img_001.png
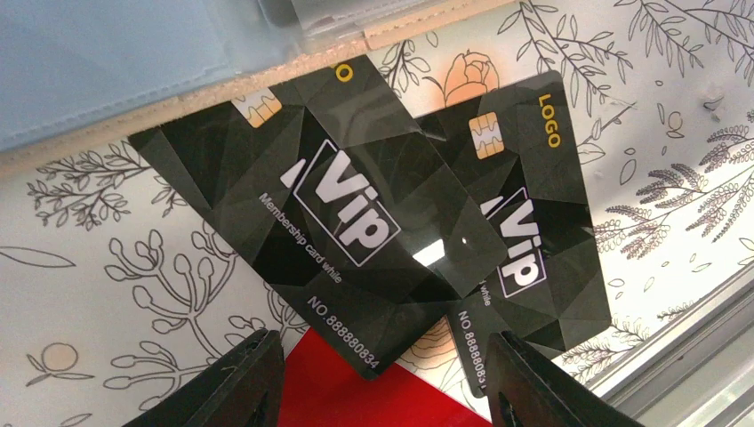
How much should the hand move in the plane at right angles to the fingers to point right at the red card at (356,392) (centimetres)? Left: 0.8 cm and down: 1.8 cm.
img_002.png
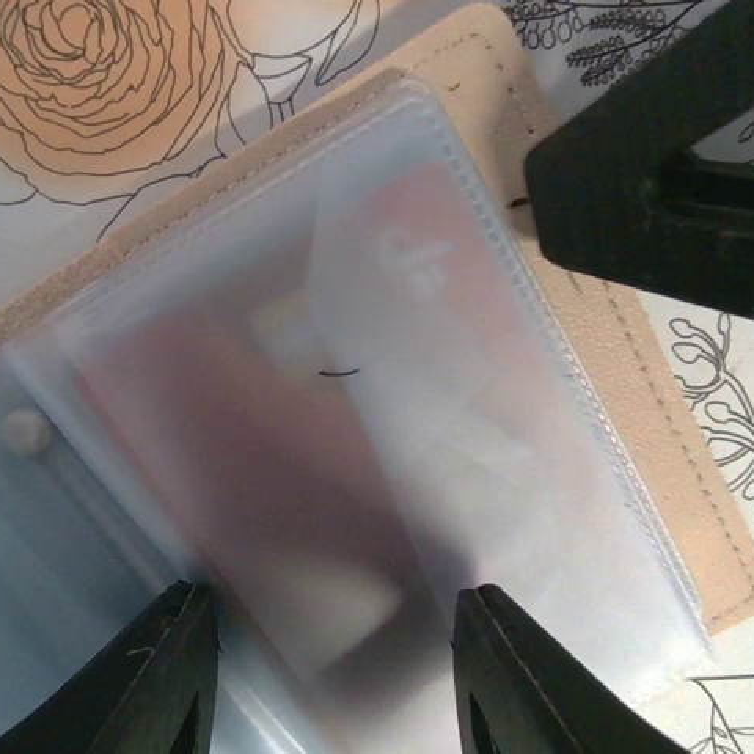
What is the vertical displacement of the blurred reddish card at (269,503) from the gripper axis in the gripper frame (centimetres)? Up: 1.7 cm.
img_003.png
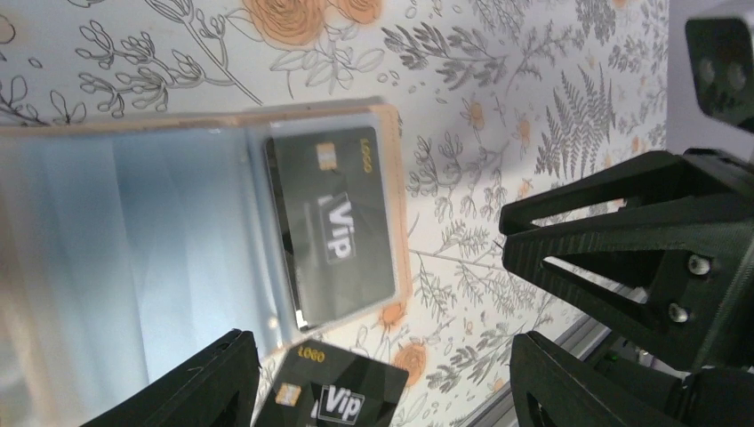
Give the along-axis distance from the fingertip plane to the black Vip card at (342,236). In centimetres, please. 8.5 cm.
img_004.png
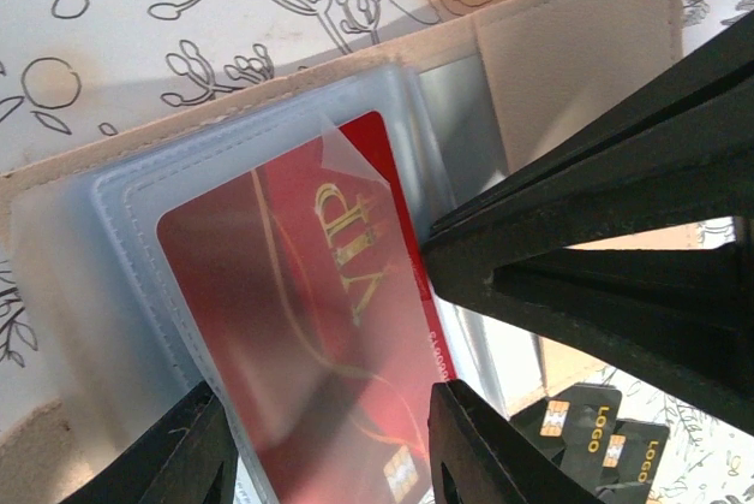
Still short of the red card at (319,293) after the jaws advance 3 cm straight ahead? No.
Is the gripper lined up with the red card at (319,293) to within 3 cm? Yes.
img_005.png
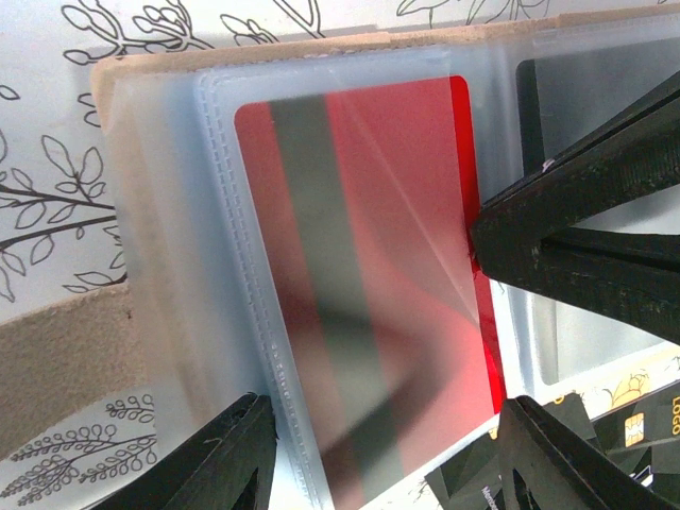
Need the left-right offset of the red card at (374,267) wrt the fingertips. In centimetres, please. Left: 0.3 cm.
